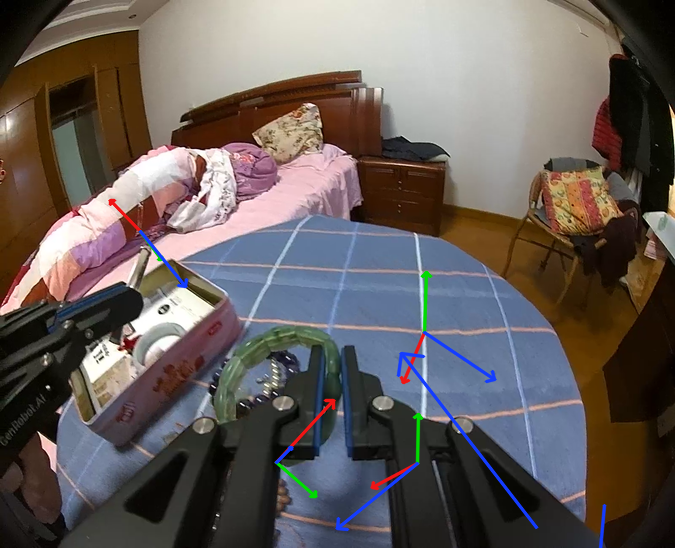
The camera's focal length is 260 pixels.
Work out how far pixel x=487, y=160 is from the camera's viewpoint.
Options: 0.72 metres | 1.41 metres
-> 1.41 metres
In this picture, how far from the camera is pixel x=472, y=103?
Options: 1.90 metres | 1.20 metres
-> 1.20 metres
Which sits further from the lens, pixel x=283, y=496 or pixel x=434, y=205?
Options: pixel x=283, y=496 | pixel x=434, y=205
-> pixel x=434, y=205
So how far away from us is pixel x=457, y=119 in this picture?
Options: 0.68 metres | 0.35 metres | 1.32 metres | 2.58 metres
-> 1.32 metres
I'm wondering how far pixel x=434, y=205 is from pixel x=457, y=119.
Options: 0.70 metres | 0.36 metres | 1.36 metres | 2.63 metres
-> 0.70 metres
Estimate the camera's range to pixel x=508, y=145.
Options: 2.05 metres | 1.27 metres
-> 1.27 metres
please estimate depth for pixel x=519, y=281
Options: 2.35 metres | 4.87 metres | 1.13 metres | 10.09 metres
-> 1.13 metres
